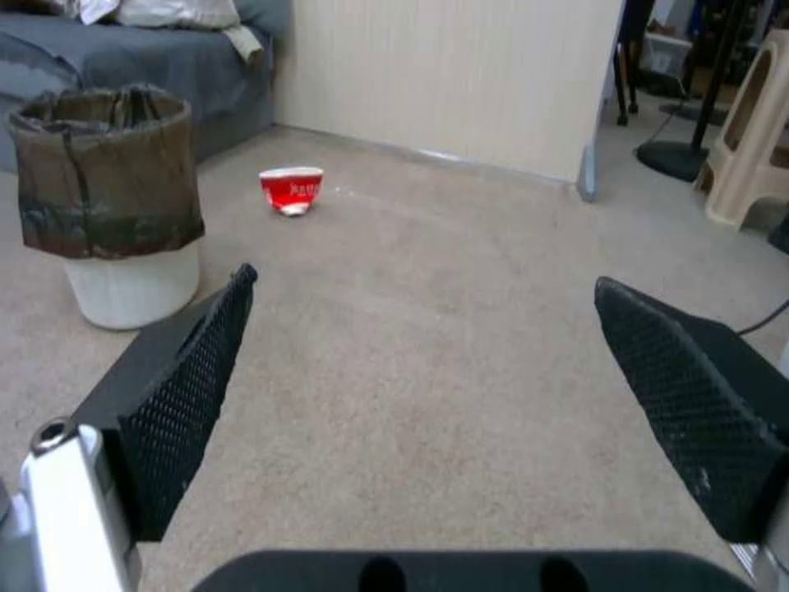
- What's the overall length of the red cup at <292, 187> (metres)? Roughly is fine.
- 0.14 m
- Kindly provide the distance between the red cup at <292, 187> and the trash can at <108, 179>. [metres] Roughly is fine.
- 0.48 m
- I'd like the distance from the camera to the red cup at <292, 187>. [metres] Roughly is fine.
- 1.01 m
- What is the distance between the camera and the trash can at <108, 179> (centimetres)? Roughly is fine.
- 56 cm
